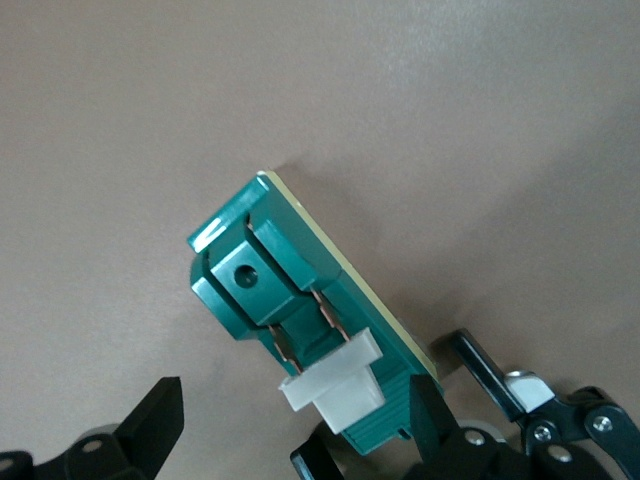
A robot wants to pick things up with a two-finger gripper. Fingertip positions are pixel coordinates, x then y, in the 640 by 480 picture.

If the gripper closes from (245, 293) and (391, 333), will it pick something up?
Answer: No

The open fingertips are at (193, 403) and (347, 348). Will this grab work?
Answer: No

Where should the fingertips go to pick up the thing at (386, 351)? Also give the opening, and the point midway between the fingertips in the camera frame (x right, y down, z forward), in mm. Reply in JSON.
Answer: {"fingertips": [[262, 355], [376, 267]], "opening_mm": 65, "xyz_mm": [-2, 30, 165]}

